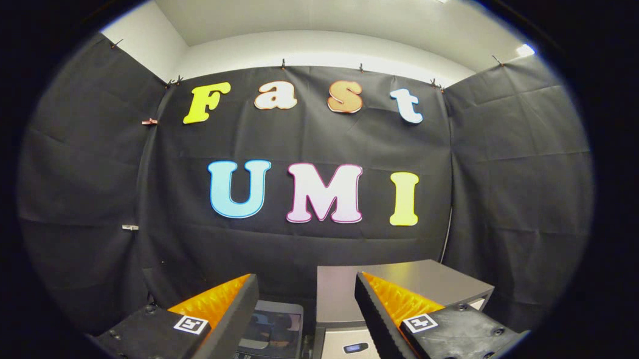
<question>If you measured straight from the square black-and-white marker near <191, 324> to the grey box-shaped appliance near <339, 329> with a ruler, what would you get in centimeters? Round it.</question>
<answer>28</answer>
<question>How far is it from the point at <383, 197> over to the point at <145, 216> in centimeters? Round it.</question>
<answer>131</answer>
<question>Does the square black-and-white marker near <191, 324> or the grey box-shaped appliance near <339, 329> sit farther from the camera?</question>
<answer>grey box-shaped appliance</answer>
